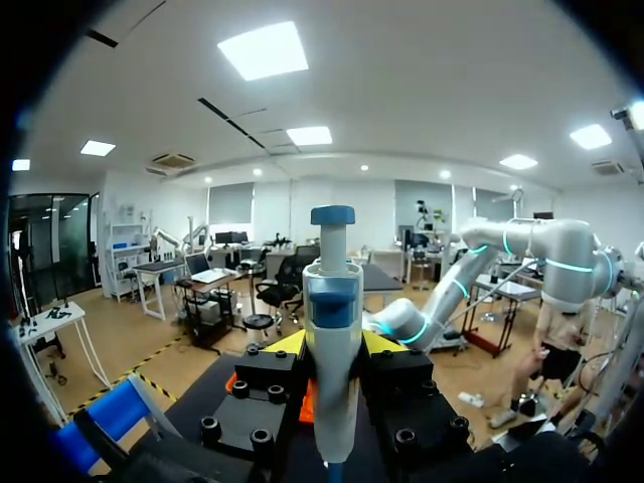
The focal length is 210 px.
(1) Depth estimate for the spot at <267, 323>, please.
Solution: 190.4 centimeters
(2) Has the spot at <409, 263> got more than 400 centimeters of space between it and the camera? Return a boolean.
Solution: True
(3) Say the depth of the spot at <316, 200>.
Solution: 521.1 centimeters
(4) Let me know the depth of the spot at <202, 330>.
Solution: 213.8 centimeters
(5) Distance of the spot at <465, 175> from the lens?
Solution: 385.8 centimeters
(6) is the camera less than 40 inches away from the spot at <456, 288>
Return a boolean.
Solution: True
